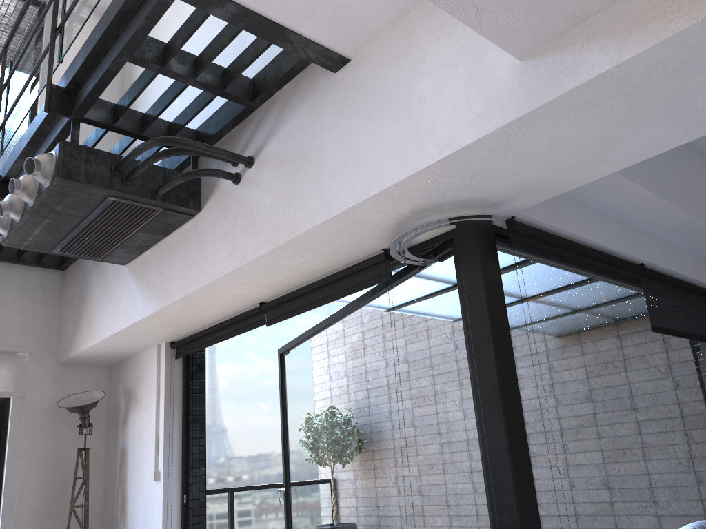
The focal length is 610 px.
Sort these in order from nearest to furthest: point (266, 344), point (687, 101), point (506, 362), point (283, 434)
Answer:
1. point (687, 101)
2. point (506, 362)
3. point (283, 434)
4. point (266, 344)

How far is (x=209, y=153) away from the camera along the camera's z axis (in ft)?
9.09

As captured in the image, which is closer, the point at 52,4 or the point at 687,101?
the point at 687,101

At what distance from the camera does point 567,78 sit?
168cm

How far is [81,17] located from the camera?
9.08ft

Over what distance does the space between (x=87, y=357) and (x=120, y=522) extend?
1203mm

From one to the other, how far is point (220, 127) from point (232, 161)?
0.24m

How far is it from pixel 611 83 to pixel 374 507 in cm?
237

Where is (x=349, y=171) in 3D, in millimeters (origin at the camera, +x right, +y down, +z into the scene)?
(-12, -394, 2340)

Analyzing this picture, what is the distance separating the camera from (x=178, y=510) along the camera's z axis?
3965mm

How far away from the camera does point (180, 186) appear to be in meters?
3.19

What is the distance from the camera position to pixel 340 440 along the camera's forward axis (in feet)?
11.8

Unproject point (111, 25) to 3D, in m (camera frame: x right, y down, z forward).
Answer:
(-0.98, -1.01, 2.48)

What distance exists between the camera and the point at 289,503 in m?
4.30

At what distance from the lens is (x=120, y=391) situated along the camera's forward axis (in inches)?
184

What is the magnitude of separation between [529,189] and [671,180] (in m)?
1.30

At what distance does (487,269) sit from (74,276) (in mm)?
3471

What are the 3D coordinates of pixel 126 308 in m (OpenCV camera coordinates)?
(-1.41, 0.22, 3.80)

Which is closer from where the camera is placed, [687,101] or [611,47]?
[611,47]

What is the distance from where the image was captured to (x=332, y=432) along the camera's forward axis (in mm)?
3706

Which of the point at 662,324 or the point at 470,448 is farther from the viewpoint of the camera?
the point at 662,324

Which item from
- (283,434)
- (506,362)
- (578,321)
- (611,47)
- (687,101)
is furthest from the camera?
(283,434)

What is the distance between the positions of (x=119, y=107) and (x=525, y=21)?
2063 millimetres
